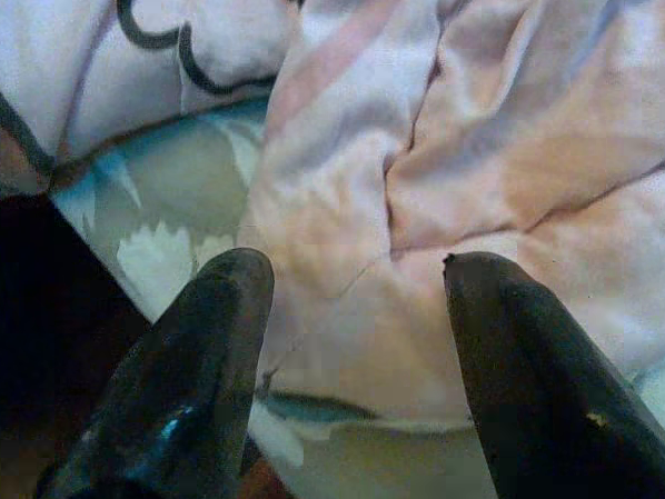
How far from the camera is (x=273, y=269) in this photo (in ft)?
0.370

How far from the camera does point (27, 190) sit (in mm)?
157

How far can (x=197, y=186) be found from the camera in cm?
13.9

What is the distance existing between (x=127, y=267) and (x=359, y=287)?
0.093 metres

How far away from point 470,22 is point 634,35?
0.038m

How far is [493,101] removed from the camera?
10.9 cm

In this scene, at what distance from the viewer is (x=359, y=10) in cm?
11.3

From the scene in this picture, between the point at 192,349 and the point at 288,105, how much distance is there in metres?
0.074

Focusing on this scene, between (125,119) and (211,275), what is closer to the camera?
(211,275)

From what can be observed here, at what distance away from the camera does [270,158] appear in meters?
0.115

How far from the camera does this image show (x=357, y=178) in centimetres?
11.0

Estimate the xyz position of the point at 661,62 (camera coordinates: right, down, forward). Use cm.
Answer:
(7.8, -4.4, 10.2)

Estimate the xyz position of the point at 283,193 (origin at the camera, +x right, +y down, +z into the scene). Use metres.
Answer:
(-0.013, -0.014, 0.113)

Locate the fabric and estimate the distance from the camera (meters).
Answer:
(517, 123), 0.109 meters

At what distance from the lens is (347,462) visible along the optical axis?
0.424 ft

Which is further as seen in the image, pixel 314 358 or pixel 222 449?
pixel 314 358

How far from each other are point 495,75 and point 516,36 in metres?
0.010

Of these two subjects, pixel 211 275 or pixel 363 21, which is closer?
pixel 211 275
